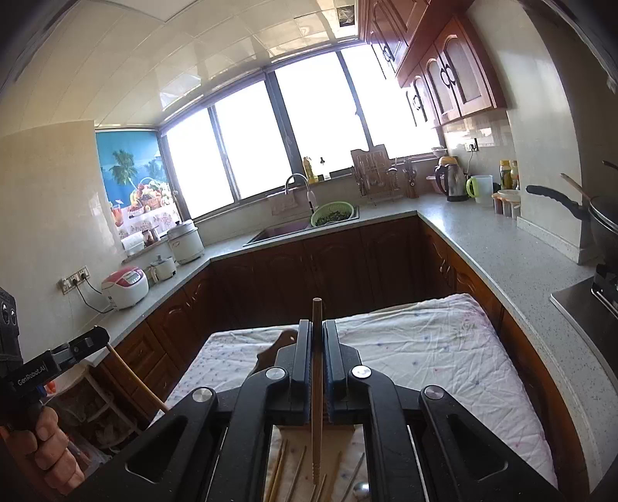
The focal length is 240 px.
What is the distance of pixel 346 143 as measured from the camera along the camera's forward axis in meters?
1.830

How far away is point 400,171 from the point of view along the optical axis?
1.518 m

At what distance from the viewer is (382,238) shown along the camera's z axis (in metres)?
1.355

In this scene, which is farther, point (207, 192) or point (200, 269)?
point (207, 192)

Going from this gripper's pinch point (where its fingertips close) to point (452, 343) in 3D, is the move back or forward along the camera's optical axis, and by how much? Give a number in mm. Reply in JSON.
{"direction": "forward", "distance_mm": 289}

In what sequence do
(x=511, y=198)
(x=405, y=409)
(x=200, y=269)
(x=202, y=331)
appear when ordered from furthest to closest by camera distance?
(x=200, y=269), (x=202, y=331), (x=511, y=198), (x=405, y=409)

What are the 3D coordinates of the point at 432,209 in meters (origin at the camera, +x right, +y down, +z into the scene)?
(0.649, -0.303, 1.161)

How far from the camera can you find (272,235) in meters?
1.858

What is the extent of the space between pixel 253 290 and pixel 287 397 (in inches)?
64.55

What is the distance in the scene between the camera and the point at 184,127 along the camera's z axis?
1.937 m

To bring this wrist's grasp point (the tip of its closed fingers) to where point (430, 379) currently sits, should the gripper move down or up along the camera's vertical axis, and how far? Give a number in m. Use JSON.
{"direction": "down", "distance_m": 0.173}

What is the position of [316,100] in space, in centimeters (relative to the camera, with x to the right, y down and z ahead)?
(1.9, -144.0, 171.6)

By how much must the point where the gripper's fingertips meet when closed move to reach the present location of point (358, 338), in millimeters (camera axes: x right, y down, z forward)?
(103, 137, 407)

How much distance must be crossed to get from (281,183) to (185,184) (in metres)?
1.104

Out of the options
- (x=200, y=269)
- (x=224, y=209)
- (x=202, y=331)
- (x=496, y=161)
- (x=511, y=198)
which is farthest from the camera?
(x=224, y=209)

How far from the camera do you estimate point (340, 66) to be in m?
1.536

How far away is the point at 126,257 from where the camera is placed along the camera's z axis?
1403 mm

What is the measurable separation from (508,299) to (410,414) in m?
0.515

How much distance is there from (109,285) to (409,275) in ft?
6.027

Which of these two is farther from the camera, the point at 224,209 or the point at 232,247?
the point at 224,209

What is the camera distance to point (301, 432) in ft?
1.112

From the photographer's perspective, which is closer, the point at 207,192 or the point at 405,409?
the point at 405,409

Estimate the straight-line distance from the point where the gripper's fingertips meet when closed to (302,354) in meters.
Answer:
0.037

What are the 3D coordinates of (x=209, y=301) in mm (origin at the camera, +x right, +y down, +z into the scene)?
(-725, 249, 1538)

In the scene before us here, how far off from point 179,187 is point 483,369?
2.773 meters

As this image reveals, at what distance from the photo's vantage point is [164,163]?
202.4cm

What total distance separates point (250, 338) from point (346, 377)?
629 millimetres
